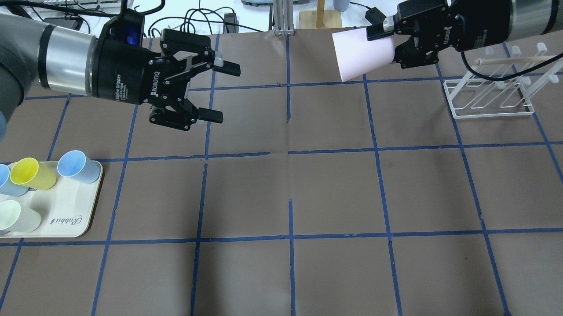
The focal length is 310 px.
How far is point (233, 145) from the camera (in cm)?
90.3
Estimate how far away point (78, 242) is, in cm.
80.8
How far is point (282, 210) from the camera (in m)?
0.81
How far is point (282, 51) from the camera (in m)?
1.04
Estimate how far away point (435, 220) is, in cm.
78.2
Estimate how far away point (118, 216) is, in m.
0.83
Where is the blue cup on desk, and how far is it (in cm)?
(340, 5), 117.9 cm
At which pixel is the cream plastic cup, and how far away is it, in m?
(10, 210), 0.804 m
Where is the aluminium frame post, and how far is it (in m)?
(283, 9), 0.972 m
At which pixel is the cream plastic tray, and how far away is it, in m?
(66, 209), 0.842 m
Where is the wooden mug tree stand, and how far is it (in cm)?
(319, 18), 114.1 cm
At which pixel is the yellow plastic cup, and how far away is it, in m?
(27, 171), 0.859 m
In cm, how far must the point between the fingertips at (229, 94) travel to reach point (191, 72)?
7.2
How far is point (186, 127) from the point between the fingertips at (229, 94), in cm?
8.5
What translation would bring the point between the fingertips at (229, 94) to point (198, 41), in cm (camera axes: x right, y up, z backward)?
-2.9, 5.3, 6.4
